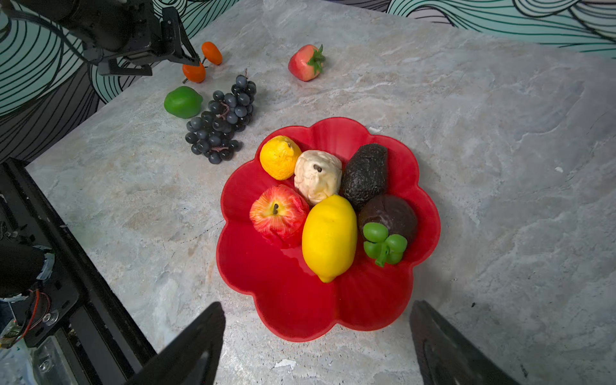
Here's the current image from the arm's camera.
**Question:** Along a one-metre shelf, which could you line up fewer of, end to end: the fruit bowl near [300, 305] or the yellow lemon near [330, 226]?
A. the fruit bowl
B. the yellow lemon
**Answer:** A

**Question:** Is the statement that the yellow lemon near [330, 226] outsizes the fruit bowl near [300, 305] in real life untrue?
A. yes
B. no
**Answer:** A

